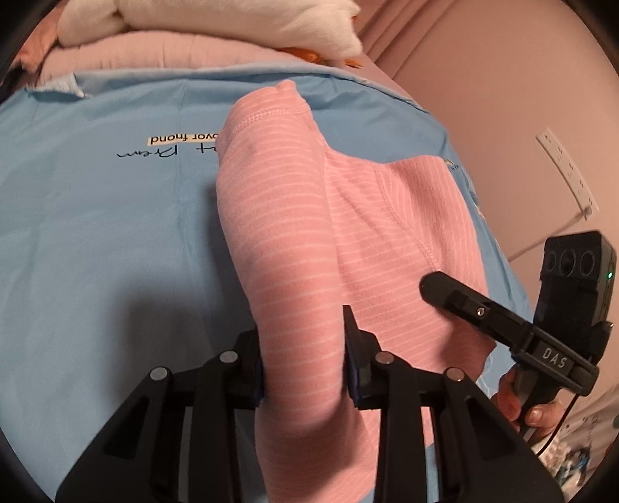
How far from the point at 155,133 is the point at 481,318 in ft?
1.04

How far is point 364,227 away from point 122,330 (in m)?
0.17

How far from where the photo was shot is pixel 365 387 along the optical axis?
2.71 inches

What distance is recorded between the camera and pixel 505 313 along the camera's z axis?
0.09m

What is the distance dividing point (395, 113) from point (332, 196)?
0.43m

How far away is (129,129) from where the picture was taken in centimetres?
17.2

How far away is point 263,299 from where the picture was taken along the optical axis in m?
0.08

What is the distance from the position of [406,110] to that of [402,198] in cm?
46.8

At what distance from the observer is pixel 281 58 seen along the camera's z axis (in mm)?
281

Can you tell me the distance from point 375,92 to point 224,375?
1.700 ft

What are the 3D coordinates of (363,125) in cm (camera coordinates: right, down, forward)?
(9.6, -23.2, 37.7)

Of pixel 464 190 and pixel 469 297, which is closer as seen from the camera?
pixel 469 297

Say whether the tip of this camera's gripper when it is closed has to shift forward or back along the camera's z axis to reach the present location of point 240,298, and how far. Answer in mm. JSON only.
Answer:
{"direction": "forward", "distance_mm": 33}

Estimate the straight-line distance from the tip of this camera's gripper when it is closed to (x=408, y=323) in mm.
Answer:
61

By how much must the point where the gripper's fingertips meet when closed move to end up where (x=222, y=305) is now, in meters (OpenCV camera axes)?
(-0.061, 0.001, 0.025)

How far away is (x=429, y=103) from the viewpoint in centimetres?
98.8

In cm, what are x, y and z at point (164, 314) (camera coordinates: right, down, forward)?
(-9.6, 4.0, 13.1)

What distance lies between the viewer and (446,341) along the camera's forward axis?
0.415 feet

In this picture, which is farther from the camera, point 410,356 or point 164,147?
point 164,147

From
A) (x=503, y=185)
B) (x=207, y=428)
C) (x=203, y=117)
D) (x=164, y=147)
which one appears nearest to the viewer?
(x=207, y=428)

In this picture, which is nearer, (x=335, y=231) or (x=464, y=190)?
(x=335, y=231)

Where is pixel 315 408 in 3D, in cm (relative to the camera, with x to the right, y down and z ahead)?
(0.2, 5.6, 7.3)

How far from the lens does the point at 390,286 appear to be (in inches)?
5.31

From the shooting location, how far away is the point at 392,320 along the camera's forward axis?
0.13m

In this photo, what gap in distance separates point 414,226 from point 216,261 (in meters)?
0.14

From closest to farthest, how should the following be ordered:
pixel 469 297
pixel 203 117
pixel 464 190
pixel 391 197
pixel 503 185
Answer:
pixel 469 297 → pixel 391 197 → pixel 203 117 → pixel 464 190 → pixel 503 185

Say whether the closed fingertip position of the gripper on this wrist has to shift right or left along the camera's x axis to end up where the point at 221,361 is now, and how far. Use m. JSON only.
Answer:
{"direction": "left", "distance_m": 0.031}
